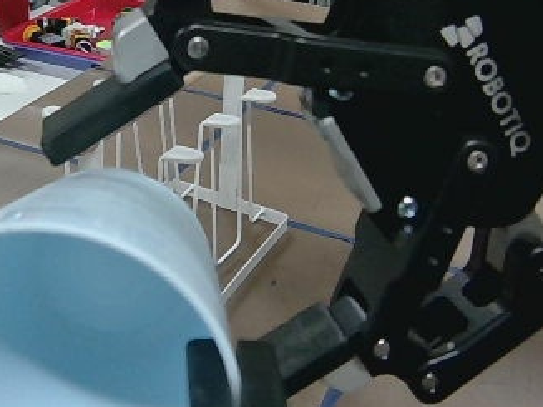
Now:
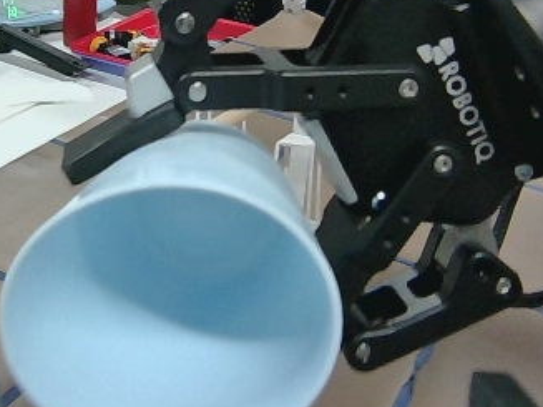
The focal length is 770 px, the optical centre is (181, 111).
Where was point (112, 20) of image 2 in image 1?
[45, 8]
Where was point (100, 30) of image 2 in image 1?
[33, 19]
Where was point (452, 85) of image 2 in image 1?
moved
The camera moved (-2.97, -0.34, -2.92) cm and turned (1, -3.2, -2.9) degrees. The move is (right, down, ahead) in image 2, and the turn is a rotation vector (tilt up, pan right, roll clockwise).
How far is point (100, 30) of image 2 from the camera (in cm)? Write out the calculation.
In image 1: (33, 19)
Lens distortion: small
Without the rotation = (33, 19) rotated by (-1, 3.2, 2.9) degrees = (82, 27)
Parallax in x = 82 - 100 = -18 px
Pixels from centre = 82 - 181 = -99 px
Depth = (focal length * move right - pixels from centre * move ahead) / parallax = (770 * (-2.97) - (-99) * (-2.92)) / (-18) = (-2286.9 - 289.08) / (-18) = -2575.98 / (-18) = 143.1 cm
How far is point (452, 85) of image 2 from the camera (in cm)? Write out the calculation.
In image 1: it moved, so can't triangulate
Estimated depth ~ 22.6 cm
